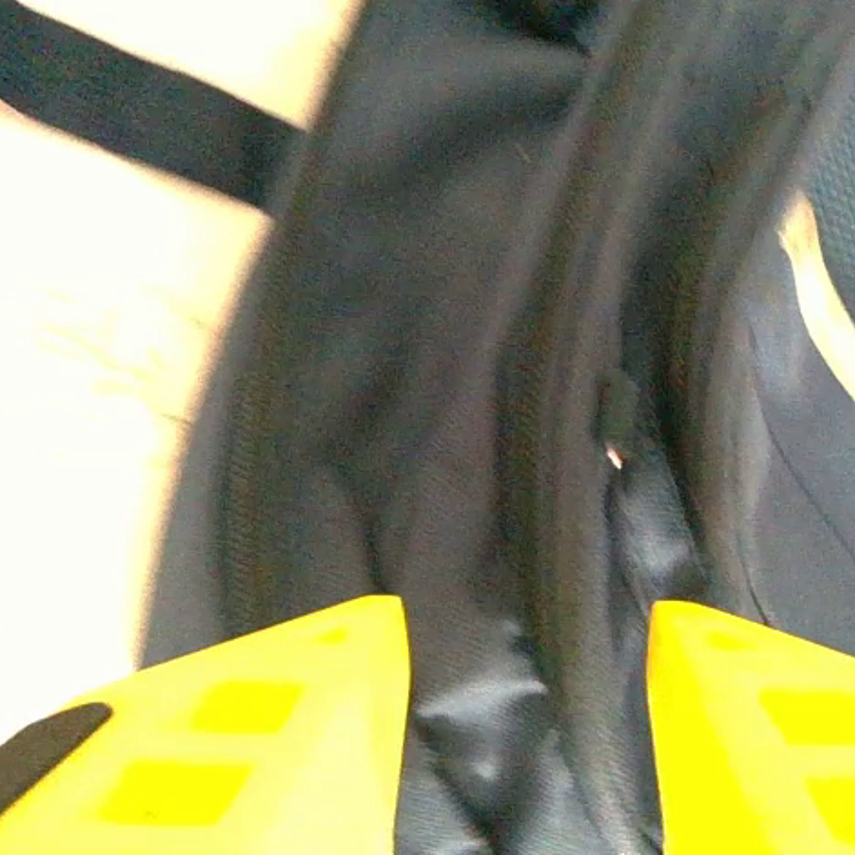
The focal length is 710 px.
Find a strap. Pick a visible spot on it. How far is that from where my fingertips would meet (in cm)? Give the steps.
Where the fingertips would meet: at (529, 637), depth ~ 9.5 cm
Strap: at (147, 111), depth ~ 16.7 cm
Ahead = object depth - fingertip depth = 16.7 - 9.5 = 7.2 cm
Right of the fingertips ~ -9.0 cm
Down from the fingertips ~ -10.2 cm
Straight-line distance = sqrt(ahead**2 + right**2 + down**2) = sqrt(7.2**2 + (-9.0)**2 + (-10.2)**2) = 15.4 cm
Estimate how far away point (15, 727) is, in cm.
16.0
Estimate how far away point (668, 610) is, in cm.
8.6
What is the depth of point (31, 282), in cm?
15.6
